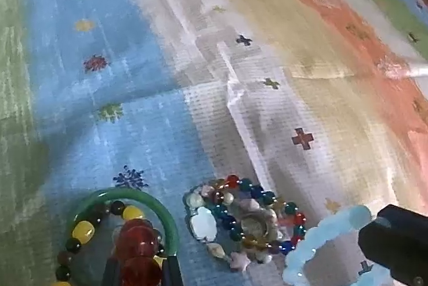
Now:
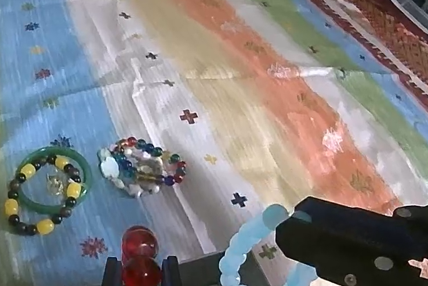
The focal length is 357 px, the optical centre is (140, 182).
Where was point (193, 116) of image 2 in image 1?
[308, 138]
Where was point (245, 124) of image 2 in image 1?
[367, 148]
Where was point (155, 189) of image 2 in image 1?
[267, 259]
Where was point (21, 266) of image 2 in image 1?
out of view
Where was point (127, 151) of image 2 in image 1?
[228, 198]
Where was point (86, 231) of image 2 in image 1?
out of view
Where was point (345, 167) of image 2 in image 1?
out of view
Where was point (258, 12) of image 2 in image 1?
out of view
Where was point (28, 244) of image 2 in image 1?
out of view
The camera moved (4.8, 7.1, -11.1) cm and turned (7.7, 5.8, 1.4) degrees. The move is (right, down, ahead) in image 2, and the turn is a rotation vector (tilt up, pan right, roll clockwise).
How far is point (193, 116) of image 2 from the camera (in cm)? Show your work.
Match in image 1: (308, 138)
Lens distortion: too large to triangulate
Depth by eye ~ 38.8 cm
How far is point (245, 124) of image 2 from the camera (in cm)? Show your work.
Match in image 1: (367, 148)
Lens distortion: too large to triangulate
Depth by eye ~ 39.4 cm
